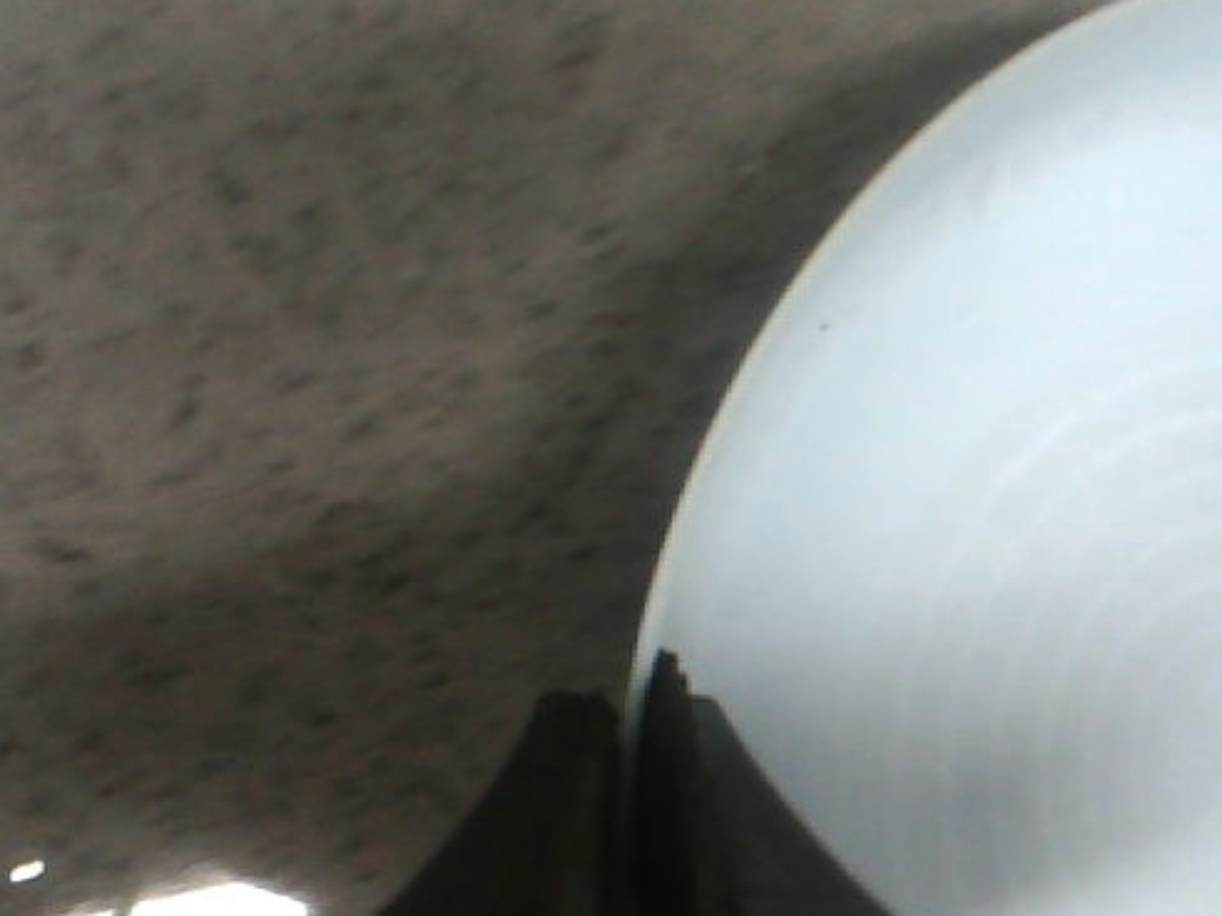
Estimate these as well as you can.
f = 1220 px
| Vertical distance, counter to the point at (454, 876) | 8.0 cm. |
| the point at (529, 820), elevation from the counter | 7.2 cm. |
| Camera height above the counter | 16.3 cm. |
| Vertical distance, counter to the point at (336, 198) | 0.0 cm. |
